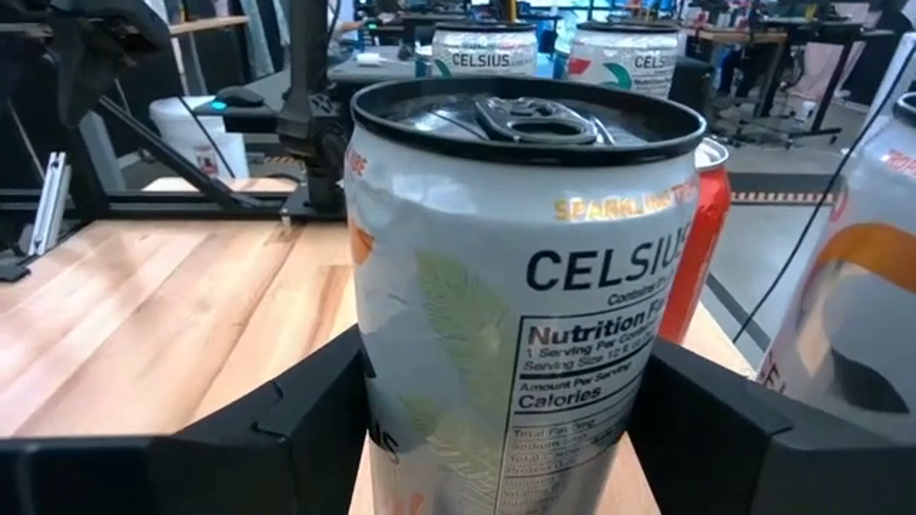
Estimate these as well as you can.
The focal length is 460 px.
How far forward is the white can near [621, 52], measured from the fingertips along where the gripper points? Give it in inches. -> 6.4 in.
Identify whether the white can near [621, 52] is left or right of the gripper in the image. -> Right.
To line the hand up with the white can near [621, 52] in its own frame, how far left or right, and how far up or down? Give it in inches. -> 3.0 in to the right, 2.9 in up.
